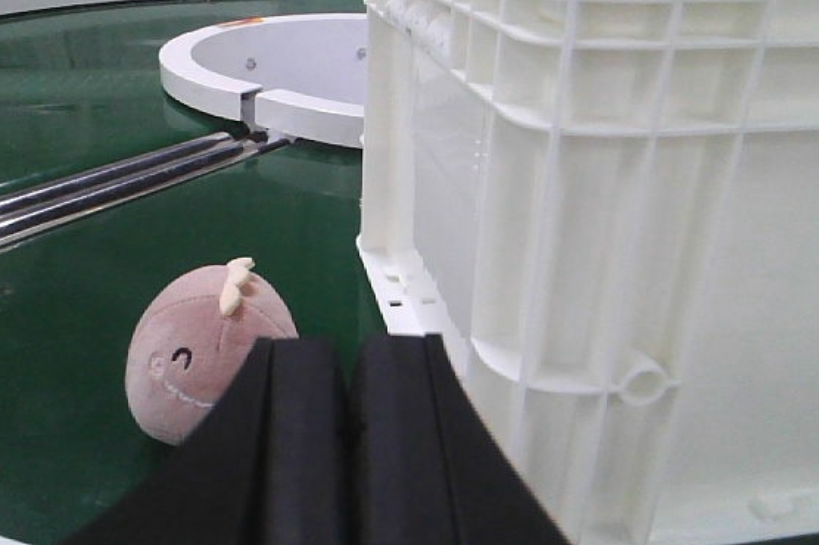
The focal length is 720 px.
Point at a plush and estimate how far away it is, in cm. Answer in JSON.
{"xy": [195, 352], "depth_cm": 30.5}
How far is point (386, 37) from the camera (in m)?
0.431
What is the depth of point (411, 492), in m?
0.079
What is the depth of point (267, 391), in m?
0.096
